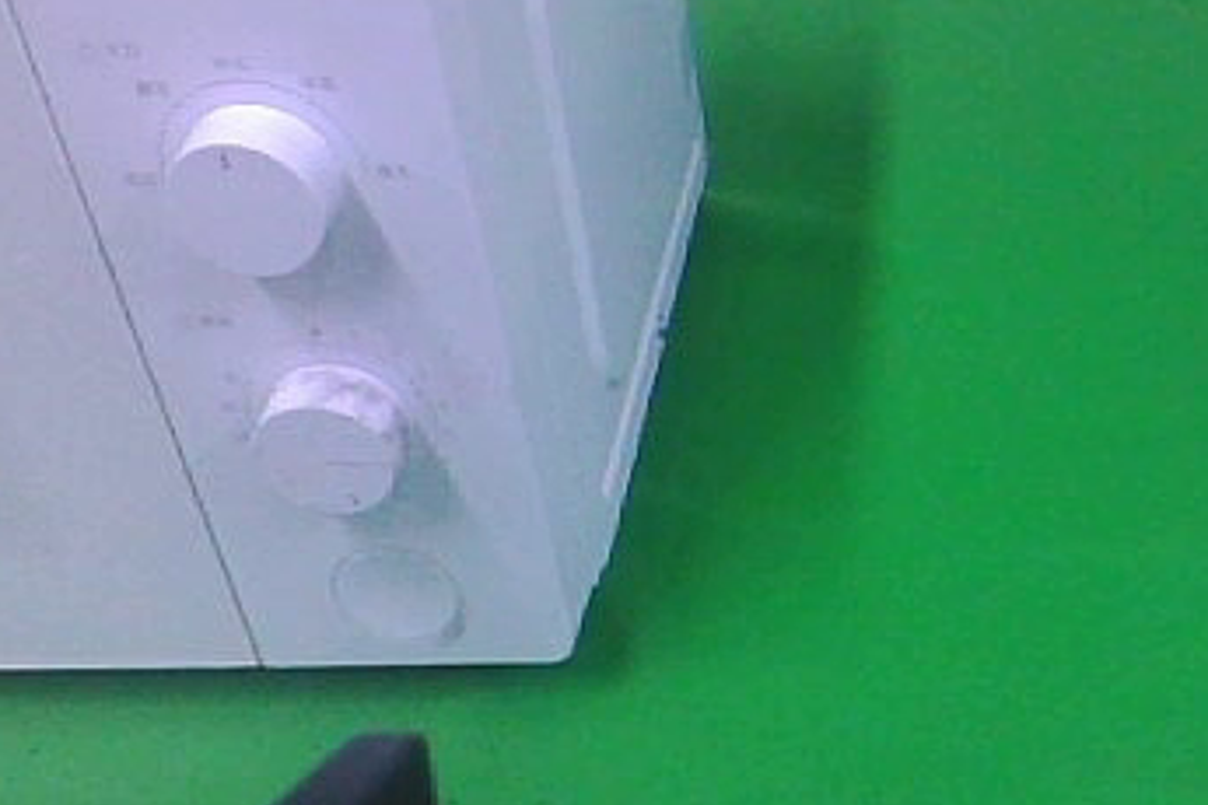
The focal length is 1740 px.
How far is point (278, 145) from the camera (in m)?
0.387
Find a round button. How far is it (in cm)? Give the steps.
Pixel: (253, 180)
Edges: (215, 264), (290, 113)
Apparent size = √((290 − 215)² + (264 − 113)²) = 169 px
Actual size ≈ 3.9 cm
Depth = focal length × actual size / apparent size = 1740 × 3.9 / 169 = 40.2 cm
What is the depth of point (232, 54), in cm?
38.7
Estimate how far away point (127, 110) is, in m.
0.398
